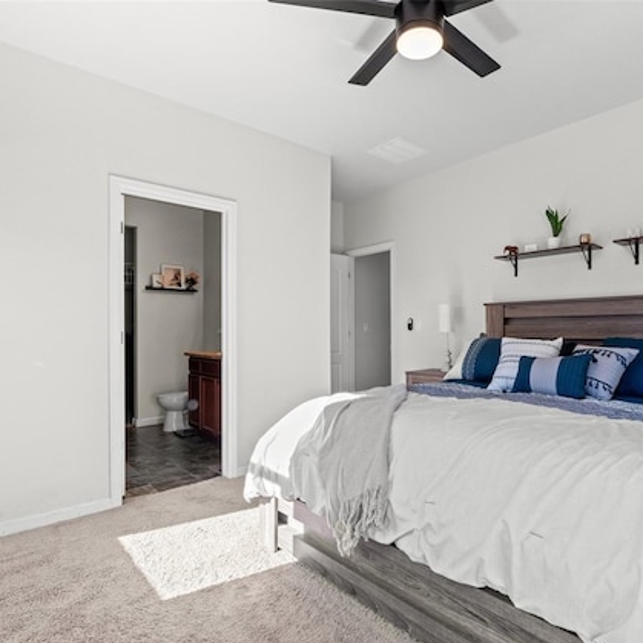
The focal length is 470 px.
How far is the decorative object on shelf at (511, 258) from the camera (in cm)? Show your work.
Opposite edges: (515, 245), (515, 277)
True size ≈ 27.2 cm
Apparent size = 277 - 245 = 32 px
Depth = focal length · true size / apparent size = 470 · 27.2 / 32 = 399.5 cm
